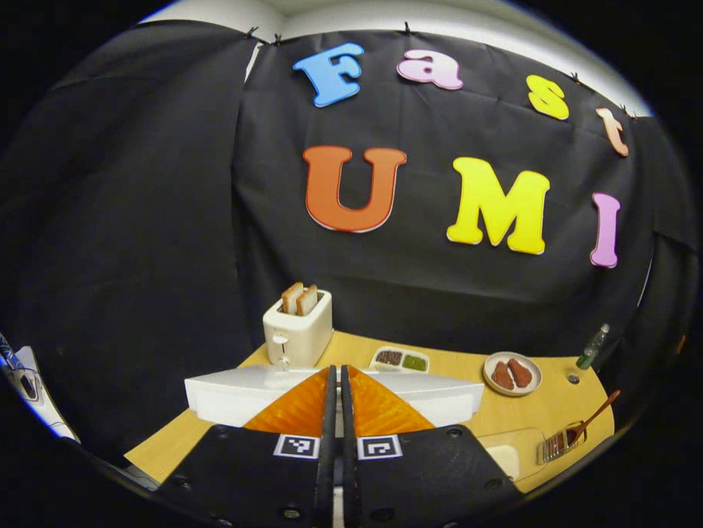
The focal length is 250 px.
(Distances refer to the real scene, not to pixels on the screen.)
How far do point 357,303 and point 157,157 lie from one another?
2.712ft

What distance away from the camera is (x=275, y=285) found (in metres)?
0.87

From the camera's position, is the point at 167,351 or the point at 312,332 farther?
the point at 167,351

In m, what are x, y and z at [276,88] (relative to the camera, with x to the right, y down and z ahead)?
(-0.274, -0.742, 0.647)

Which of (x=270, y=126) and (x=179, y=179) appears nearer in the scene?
(x=179, y=179)

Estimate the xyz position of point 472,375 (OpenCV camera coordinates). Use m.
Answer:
(0.324, 0.338, 0.532)

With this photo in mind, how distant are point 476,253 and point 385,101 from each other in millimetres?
620

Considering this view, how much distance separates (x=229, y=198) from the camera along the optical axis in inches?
29.26

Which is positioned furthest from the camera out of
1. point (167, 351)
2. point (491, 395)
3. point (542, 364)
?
point (167, 351)

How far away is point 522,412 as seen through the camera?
0.36m

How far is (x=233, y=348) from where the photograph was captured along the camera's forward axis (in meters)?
0.86

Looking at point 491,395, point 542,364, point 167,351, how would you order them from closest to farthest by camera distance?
point 491,395 < point 542,364 < point 167,351

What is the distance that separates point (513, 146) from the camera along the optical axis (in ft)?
1.82

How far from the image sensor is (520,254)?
2.076 feet

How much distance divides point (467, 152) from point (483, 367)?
715 millimetres

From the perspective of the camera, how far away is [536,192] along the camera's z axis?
0.57m

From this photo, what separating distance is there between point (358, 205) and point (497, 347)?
73.1 centimetres

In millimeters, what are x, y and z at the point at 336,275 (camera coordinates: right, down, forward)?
(-46, 41, 772)

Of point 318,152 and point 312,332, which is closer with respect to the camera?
point 312,332

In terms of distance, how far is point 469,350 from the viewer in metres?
0.73

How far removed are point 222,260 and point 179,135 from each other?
51.5cm

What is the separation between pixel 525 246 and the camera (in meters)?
0.62

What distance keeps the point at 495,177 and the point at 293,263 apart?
724mm
